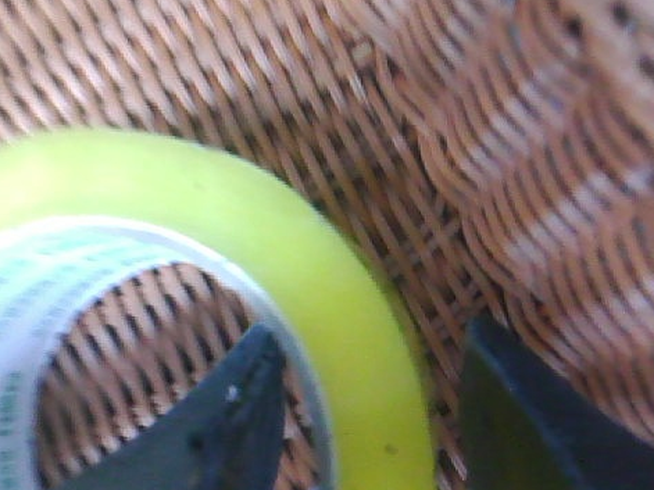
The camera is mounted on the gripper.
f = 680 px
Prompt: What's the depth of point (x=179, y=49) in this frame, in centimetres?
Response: I'd say 17.4 centimetres.

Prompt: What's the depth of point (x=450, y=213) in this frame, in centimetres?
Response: I'd say 15.9 centimetres.

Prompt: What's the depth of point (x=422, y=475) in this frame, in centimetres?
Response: I'd say 10.5 centimetres.

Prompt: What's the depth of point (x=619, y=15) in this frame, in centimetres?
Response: I'd say 10.3 centimetres.

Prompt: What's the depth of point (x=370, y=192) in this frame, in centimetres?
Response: I'd say 16.3 centimetres.

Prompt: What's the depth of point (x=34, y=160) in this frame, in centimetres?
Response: I'd say 11.5 centimetres.

